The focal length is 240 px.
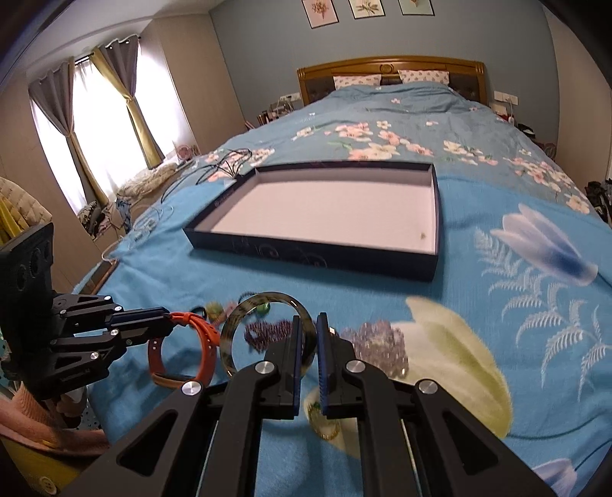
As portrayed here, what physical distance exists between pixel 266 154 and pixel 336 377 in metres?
0.995

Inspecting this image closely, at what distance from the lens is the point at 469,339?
0.130 meters

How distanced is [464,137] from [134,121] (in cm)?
276.6

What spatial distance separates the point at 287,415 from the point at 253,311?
13.5 cm

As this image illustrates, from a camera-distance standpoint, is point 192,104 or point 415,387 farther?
point 192,104

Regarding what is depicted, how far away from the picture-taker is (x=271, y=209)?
317 millimetres

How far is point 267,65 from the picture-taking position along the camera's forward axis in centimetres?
187.5

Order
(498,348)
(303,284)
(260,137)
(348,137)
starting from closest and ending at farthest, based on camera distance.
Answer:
1. (498,348)
2. (303,284)
3. (348,137)
4. (260,137)

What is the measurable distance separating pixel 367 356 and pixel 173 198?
555 mm

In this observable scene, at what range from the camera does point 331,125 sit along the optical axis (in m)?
0.781

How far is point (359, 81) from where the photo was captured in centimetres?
152.0

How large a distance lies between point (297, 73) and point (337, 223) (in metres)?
2.483

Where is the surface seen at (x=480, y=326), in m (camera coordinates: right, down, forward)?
(0.127, 0.045, 0.134)

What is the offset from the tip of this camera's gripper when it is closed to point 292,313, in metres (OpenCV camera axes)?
(-0.013, 0.003, 0.059)

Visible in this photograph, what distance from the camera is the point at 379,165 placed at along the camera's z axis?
29.9cm

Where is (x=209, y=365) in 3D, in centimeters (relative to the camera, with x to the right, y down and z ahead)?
(-7.0, 7.2, 14.6)

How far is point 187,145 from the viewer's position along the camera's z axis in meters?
2.138

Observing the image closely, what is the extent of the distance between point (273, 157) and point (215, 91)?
239.1cm

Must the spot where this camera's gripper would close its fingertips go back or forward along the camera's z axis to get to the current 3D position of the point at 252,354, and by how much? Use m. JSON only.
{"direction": "forward", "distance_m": 0.038}

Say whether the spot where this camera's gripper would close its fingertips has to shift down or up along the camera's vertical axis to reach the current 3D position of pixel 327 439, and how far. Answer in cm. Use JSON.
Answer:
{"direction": "down", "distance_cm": 6.7}

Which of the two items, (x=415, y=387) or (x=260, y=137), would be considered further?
(x=260, y=137)

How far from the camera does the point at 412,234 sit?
21.9cm

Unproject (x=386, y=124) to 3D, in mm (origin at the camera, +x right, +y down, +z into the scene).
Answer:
(310, -549, 764)

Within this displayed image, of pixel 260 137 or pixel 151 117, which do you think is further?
pixel 151 117

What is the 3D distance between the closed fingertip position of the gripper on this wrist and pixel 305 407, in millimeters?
54

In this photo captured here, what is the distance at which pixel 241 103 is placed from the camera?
236.9 centimetres

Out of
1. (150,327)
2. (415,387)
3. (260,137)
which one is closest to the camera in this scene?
(415,387)
